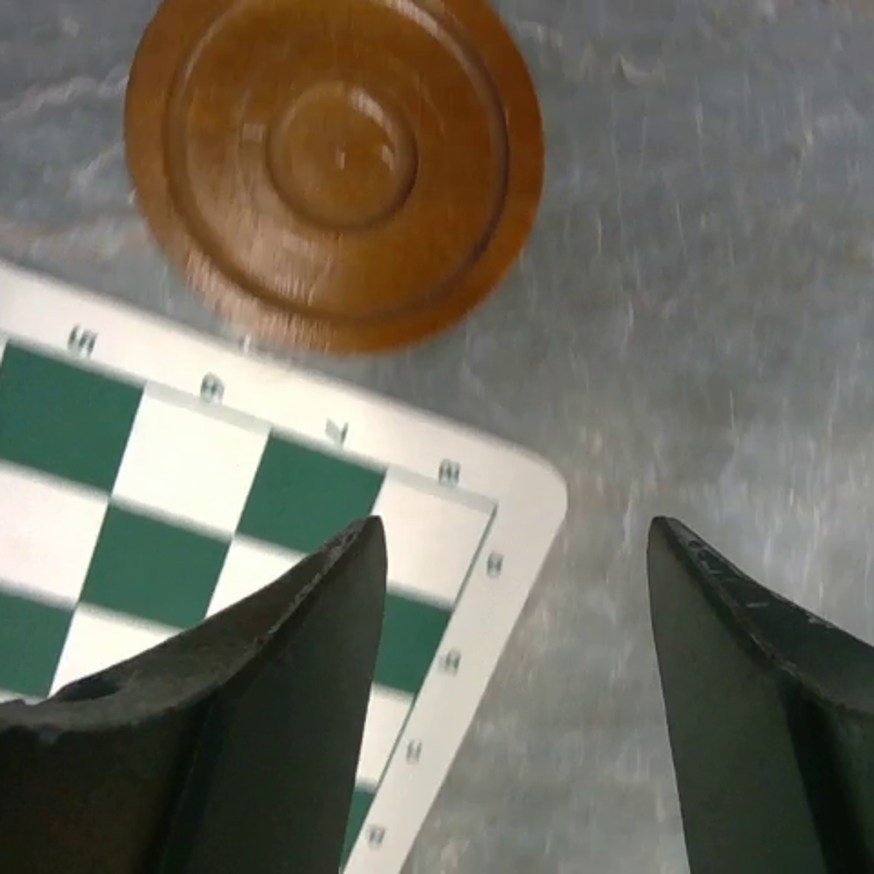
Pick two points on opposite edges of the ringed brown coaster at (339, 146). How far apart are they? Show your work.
True size ≈ 10.8 cm
Edge pixels: (133, 175), (541, 175)
Size in the image = 541 - 133 = 408 px
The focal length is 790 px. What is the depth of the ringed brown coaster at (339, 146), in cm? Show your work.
Depth = focal length * true size / size in the image = 790 * 10.8 / 408 = 20.9 cm
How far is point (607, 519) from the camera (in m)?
0.263
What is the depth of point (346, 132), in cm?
21.3
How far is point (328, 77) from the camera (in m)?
0.208
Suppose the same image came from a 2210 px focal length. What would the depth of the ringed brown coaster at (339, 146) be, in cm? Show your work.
Depth = focal length * true size / size in the image = 2210 * 10.8 / 408 = 58.5 cm
